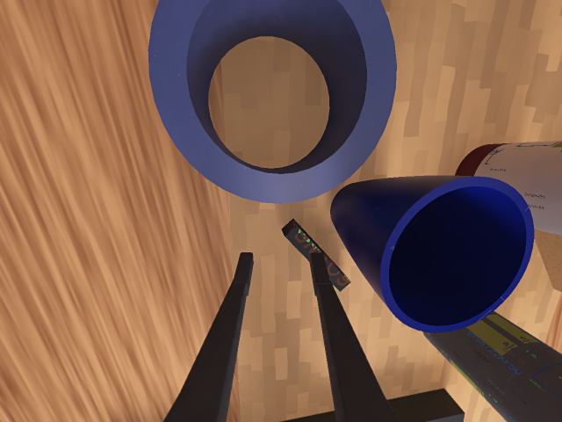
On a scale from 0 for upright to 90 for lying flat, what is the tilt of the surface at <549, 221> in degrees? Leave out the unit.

1

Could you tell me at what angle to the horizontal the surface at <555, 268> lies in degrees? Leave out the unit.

90

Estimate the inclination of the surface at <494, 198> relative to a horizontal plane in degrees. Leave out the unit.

87

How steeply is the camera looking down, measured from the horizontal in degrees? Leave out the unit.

74

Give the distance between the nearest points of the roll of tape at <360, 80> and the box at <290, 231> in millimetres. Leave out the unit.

22

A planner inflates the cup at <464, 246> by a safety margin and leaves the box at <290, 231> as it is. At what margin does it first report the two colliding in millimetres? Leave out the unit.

15

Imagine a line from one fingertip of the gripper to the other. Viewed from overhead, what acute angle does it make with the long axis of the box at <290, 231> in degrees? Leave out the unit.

48

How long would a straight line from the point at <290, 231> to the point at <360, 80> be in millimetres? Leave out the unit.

90

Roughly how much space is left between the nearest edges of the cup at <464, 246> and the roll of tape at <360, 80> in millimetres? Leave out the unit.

12

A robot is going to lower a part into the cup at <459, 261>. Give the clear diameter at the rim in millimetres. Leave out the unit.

56

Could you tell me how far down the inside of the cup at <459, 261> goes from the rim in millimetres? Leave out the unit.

80

